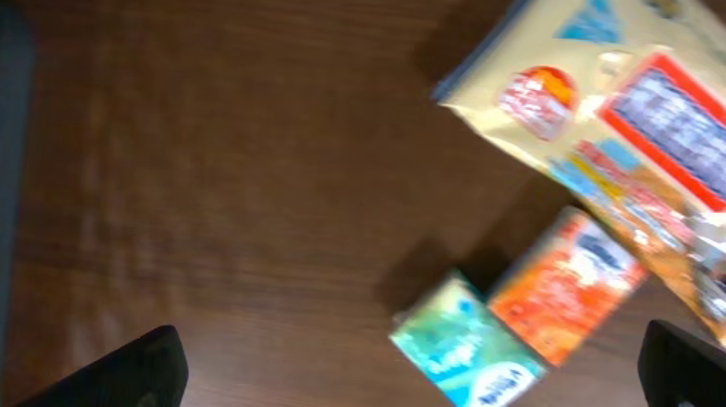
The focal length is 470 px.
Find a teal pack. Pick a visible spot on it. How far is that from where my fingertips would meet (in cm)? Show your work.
Where the fingertips would meet: at (411, 349), depth ~ 9.5 cm
Teal pack: at (450, 336), depth ~ 25.8 cm
Forward = object depth - fingertip depth = 25.8 - 9.5 = 16.3 cm
Right of the fingertips ~ 2.0 cm
Down from the fingertips ~ 5.0 cm
Distance = sqrt(forward**2 + right**2 + down**2) = sqrt(16.3**2 + 2.0**2 + 5.0**2) = 17.2 cm
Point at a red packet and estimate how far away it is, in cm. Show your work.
Position in the image: (578, 276)
Edges: (520, 336), (611, 238)
Span in the image = sqrt((611 - 520)**2 + (336 - 238)**2) = 134 px
Real span ~ 7.2 cm
Depth = focal length * real span / span in the image = 470 * 7.2 / 134 = 25.3 cm
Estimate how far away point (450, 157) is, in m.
0.282
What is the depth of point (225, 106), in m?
0.292
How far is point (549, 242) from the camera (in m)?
0.253
